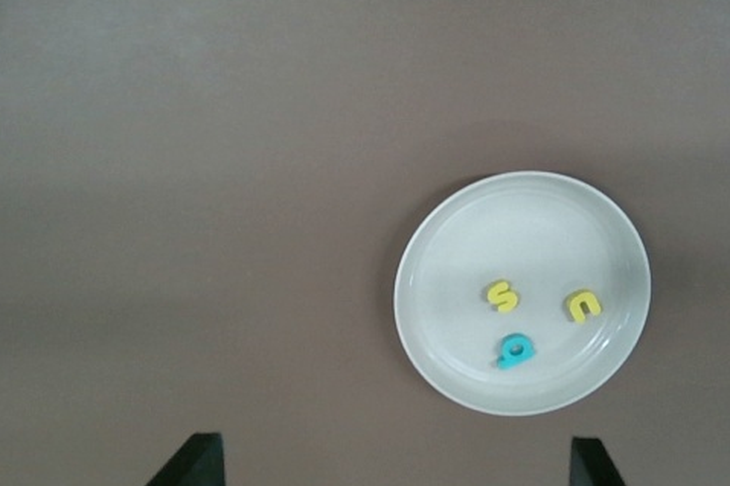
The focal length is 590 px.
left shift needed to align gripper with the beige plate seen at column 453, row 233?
no
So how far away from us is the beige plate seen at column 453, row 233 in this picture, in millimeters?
about 450 millimetres
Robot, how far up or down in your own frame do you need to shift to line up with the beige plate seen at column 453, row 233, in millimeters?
up 27 millimetres
